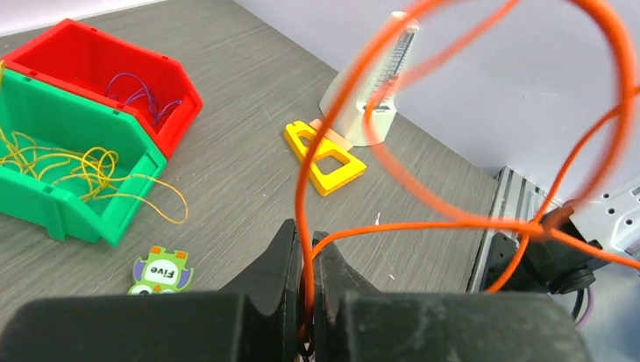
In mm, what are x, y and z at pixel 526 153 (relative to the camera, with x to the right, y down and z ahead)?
(393, -51, 724)

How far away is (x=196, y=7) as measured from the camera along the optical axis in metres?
0.736

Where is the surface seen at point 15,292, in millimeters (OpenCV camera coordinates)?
(-264, 97, 320)

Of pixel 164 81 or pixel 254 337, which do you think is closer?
pixel 254 337

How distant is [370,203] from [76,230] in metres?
0.366

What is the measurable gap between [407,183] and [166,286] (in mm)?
402

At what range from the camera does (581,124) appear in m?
0.656

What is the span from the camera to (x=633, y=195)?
397mm

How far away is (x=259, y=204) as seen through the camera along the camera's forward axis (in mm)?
481

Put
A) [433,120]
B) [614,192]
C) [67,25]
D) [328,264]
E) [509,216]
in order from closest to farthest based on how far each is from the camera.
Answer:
[328,264]
[614,192]
[67,25]
[509,216]
[433,120]

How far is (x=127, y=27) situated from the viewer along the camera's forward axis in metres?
0.617

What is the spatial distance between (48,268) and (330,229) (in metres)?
0.306

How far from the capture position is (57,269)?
1.129 ft

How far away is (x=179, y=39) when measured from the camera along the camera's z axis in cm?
64.6

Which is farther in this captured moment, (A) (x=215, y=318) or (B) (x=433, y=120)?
(B) (x=433, y=120)

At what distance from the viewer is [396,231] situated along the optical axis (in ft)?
1.761

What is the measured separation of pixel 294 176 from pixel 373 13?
39.3 cm

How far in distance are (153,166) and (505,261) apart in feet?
1.617

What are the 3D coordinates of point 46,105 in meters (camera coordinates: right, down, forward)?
(-0.282, -0.078, 0.386)

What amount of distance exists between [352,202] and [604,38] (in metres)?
0.463

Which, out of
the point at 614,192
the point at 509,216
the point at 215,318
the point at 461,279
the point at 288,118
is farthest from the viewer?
the point at 509,216

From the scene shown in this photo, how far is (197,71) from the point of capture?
608 mm

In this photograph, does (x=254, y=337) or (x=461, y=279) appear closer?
(x=254, y=337)
